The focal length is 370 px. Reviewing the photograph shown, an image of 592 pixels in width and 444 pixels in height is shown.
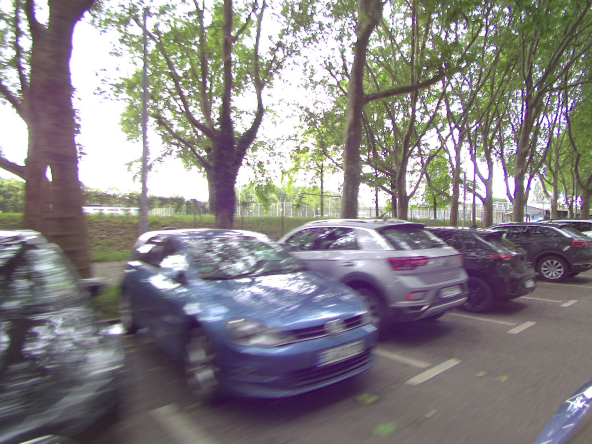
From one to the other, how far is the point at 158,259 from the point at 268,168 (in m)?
30.0

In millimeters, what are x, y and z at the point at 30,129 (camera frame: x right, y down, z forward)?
(-19391, -6480, 26029)

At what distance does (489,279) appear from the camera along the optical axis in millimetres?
6321

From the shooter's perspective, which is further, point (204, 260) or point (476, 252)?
point (476, 252)

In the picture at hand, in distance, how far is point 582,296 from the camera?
24.6 feet

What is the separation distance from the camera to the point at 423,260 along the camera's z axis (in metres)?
4.64

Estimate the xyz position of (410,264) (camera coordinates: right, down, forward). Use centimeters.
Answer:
(142, 51, 466)

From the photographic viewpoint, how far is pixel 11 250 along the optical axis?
3214mm

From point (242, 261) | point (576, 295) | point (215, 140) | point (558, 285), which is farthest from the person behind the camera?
point (215, 140)

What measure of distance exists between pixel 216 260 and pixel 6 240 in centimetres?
327

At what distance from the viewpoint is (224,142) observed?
51.8 ft

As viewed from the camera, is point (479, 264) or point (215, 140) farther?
point (215, 140)

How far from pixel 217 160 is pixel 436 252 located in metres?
12.4

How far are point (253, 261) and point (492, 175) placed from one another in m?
34.7

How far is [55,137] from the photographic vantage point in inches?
228

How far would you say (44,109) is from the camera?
5.80 meters

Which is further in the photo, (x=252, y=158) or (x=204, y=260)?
(x=252, y=158)

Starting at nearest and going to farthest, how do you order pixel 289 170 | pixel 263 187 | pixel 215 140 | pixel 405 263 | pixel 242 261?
pixel 405 263 < pixel 242 261 < pixel 215 140 < pixel 263 187 < pixel 289 170

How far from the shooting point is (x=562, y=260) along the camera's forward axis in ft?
31.8

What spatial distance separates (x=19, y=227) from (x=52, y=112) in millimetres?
3071

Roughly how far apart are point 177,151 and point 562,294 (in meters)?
29.4

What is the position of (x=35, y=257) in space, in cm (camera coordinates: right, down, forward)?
(-334, 43, 459)

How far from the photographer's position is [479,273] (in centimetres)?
645
